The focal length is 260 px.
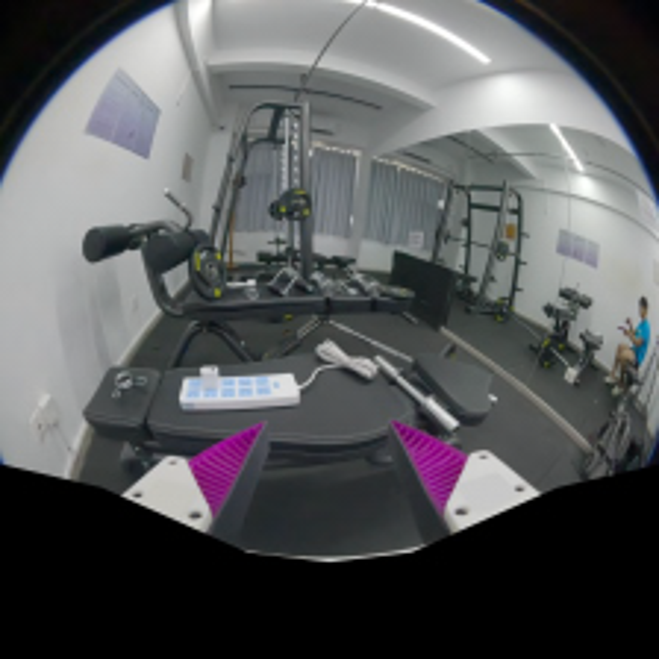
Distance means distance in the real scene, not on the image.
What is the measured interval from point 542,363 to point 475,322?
120.9 cm

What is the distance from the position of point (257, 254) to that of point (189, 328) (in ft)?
6.757

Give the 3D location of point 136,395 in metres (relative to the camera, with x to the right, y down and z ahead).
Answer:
(-0.507, 0.176, 0.514)

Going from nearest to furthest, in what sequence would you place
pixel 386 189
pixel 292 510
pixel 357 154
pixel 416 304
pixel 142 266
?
pixel 292 510, pixel 142 266, pixel 416 304, pixel 357 154, pixel 386 189

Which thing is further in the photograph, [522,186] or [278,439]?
[522,186]

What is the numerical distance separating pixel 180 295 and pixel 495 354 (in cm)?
361.9

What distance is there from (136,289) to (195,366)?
78.6 cm

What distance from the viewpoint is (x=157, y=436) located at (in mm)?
446

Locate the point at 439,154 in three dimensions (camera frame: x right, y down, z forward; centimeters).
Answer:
(236.0, -373.9, 418.8)

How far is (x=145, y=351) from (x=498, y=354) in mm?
3268

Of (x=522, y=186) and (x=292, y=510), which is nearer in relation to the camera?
(x=292, y=510)

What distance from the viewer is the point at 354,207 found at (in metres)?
4.682

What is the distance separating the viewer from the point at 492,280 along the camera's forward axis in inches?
138.40

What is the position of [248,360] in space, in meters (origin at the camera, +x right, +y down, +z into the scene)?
(-0.421, 0.164, 1.283)

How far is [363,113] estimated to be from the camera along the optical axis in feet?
10.415

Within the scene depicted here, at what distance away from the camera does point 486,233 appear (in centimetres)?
437.7

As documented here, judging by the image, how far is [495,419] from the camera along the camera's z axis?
138.2 cm

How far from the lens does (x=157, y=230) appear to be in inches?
35.17

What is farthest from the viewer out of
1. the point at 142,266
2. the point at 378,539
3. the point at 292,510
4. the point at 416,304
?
the point at 416,304

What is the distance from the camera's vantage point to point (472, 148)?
3.419 meters

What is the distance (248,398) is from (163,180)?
7.474 feet

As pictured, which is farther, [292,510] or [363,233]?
[363,233]

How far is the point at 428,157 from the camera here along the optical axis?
164.73 inches
